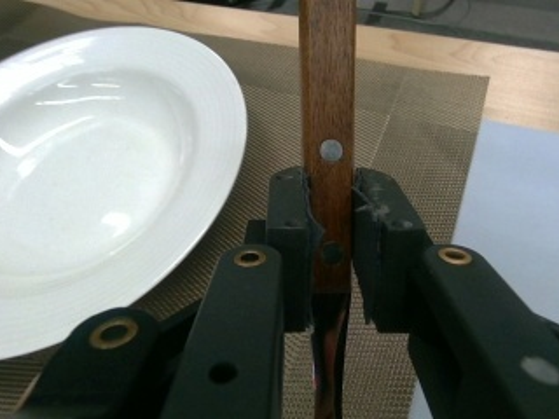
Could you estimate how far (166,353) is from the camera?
65 millimetres

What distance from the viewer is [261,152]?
235 mm

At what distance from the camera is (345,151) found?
0.302 ft

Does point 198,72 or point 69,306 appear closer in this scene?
point 69,306

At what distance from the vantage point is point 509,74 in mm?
259

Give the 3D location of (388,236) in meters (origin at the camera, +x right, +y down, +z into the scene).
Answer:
(0.022, 0.005, 0.074)

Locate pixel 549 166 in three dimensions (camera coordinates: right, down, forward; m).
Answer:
(0.148, -0.023, 0.198)

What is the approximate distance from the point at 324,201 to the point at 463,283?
0.131ft

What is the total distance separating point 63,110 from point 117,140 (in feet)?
0.16

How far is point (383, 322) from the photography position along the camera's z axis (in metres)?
0.08

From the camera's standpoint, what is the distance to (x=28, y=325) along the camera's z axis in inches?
6.45

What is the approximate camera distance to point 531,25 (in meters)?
1.26

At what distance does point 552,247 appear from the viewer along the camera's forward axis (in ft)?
0.58

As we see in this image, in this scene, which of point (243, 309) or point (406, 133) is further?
point (406, 133)

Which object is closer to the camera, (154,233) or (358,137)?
(154,233)

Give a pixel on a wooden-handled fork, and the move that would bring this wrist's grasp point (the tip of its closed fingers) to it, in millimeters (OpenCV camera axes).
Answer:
[327,112], offset (-4, -30, -21)

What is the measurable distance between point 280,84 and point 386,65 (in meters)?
0.07

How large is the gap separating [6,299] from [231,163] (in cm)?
12.0
